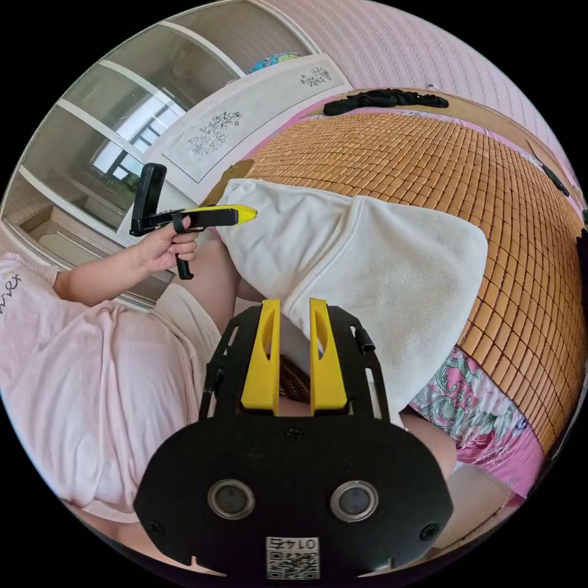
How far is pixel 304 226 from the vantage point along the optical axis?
0.313 metres

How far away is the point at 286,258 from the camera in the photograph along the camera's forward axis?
1.038 feet

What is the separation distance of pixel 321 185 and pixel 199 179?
3.157ft

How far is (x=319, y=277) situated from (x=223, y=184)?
0.772 metres

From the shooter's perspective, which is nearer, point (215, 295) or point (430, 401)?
point (430, 401)

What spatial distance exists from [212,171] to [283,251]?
105.7 cm

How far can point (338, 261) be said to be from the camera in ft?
0.825

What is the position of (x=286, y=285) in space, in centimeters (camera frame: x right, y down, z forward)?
(-1.5, -2.4, 30.7)

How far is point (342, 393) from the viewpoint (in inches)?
2.38

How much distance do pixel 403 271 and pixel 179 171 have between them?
1292mm

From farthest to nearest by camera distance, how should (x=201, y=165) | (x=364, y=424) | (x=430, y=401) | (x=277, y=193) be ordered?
(x=201, y=165), (x=277, y=193), (x=430, y=401), (x=364, y=424)

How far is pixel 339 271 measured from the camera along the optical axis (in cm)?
24.7

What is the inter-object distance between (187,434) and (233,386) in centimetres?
2.7

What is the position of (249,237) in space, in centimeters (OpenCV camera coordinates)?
(-10.4, -14.1, 36.6)

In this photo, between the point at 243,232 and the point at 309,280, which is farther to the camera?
the point at 243,232

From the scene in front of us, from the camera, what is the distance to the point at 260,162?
27.46 inches

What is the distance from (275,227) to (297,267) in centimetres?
11.7

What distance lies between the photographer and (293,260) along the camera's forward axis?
30.8 centimetres

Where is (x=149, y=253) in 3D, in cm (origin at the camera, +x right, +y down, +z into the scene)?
(-23.1, -7.2, 20.5)

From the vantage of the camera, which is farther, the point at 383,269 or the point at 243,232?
the point at 243,232

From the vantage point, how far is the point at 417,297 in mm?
174

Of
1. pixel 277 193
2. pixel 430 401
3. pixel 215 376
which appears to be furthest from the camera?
pixel 277 193

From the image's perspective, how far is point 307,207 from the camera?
1.046 ft
